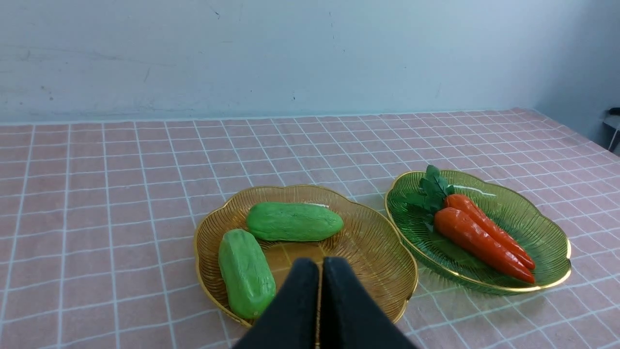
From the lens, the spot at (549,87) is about 108.4 centimetres away.
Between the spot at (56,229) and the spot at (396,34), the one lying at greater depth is the spot at (396,34).
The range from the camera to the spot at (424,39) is 84.1 centimetres.
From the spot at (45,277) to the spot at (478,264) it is 50.5 centimetres.
